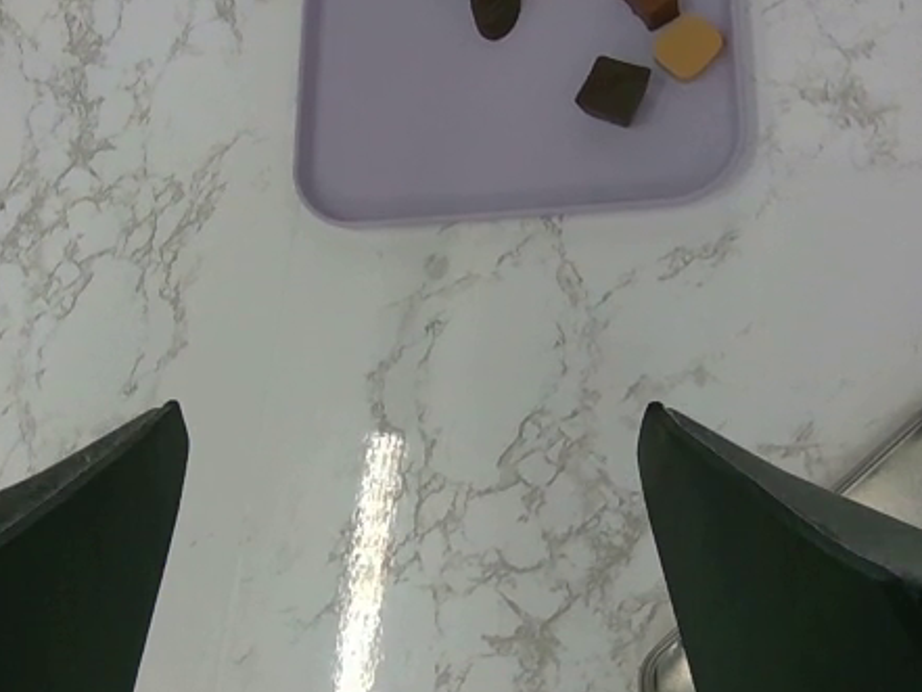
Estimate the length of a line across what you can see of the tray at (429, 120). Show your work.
True size ~ 22.8 cm
Edges: (306, 17), (743, 17)
Size in pixels = 743 - 306 = 437 px
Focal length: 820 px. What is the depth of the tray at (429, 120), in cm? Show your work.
Depth = focal length * true size / size in pixels = 820 * 22.8 / 437 = 42.8 cm
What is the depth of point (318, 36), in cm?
45.1
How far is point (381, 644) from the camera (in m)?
0.378
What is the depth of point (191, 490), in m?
0.422
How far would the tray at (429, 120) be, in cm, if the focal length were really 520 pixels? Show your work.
Depth = focal length * true size / size in pixels = 520 * 22.8 / 437 = 27.1 cm
